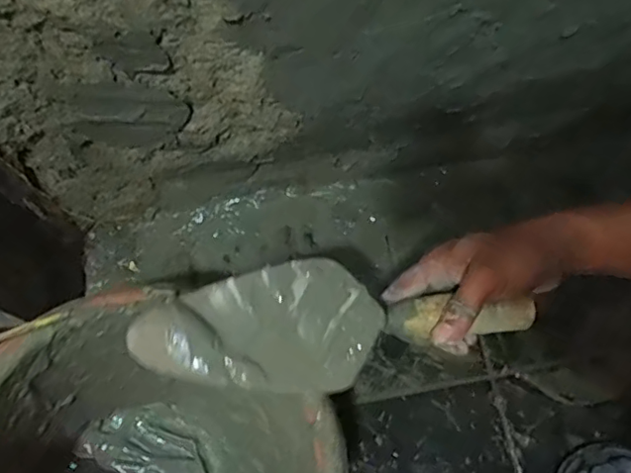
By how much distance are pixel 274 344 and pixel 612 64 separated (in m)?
0.43

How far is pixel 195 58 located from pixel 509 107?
1.156 ft

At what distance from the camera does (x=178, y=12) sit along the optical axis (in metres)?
0.41

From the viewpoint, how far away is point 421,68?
1.693 ft

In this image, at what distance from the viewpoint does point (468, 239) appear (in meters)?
0.44

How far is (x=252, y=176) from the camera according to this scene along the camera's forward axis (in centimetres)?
67.7

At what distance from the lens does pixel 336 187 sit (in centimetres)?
71.7

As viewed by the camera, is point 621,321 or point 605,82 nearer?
point 605,82

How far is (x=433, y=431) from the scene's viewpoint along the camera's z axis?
0.62 m

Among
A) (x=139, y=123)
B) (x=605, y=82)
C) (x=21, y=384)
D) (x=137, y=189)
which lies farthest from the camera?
(x=137, y=189)

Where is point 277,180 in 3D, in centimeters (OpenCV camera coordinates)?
(-4.5, -6.7, 69.1)

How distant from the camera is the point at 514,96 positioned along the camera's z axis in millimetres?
602

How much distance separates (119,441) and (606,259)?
489 millimetres

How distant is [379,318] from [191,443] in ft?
1.04

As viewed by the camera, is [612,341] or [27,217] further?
[612,341]

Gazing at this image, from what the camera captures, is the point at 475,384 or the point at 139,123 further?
the point at 475,384

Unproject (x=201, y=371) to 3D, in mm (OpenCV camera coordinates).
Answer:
(-74, 87, 374)

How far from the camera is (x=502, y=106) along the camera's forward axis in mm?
623

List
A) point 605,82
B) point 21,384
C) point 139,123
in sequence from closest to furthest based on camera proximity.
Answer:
1. point 21,384
2. point 139,123
3. point 605,82

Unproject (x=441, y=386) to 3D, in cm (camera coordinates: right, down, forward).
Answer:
(14.0, 16.6, 64.1)

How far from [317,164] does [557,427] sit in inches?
15.48

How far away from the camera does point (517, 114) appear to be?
657mm

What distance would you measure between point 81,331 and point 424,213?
1.391 ft
